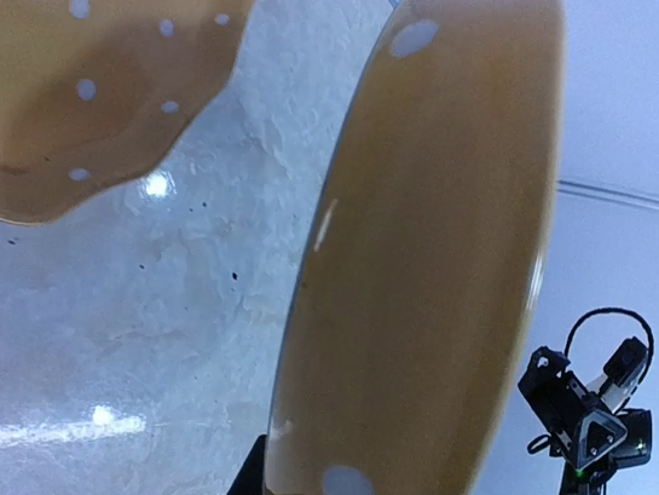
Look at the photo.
Checking the point at (653, 222) against the point at (279, 128), the farther from the camera turns out to be the point at (653, 222).
Measured from the camera, the point at (572, 85) is 475 mm away.
From the viewpoint, the point at (318, 142) is farther than the point at (248, 230) by approximately 49 mm.
